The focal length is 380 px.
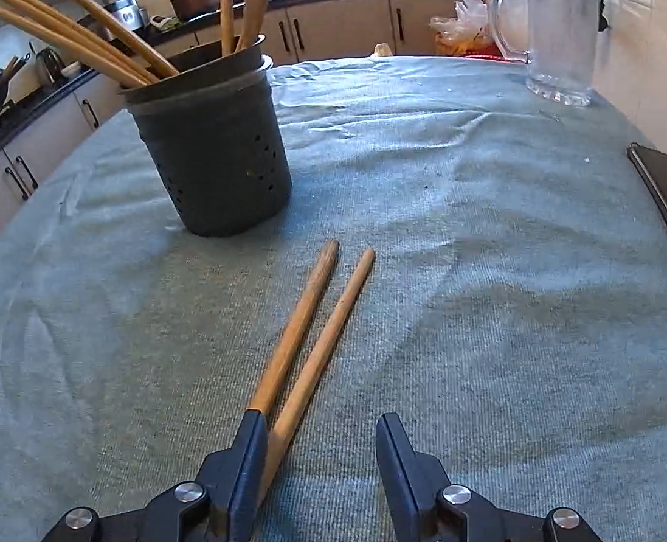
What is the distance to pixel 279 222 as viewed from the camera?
0.702 ft

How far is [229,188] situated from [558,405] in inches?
7.29

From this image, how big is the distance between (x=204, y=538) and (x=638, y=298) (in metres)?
0.208

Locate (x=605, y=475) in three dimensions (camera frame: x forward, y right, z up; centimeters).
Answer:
(9.4, 10.2, -6.9)

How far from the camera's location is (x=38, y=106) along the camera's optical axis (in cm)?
84.2

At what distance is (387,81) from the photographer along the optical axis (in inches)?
14.62

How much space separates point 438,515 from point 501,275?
12.3 centimetres

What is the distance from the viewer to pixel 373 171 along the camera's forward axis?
0.239 m

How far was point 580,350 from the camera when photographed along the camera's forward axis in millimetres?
132

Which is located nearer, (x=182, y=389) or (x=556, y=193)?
(x=182, y=389)

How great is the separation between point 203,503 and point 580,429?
0.130 meters

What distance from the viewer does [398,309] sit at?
159 millimetres

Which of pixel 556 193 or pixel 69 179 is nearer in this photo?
pixel 556 193

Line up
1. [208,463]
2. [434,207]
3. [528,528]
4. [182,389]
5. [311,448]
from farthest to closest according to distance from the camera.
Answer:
1. [434,207]
2. [182,389]
3. [311,448]
4. [208,463]
5. [528,528]

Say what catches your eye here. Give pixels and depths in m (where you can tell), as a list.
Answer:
- clear glass pitcher [555, 33]
- dark perforated holder [215, 148]: 0.172 m

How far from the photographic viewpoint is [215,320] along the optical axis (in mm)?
169

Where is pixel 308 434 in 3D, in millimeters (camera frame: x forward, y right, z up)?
(125, -9, -59)

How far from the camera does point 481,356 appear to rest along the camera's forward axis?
13.8 cm
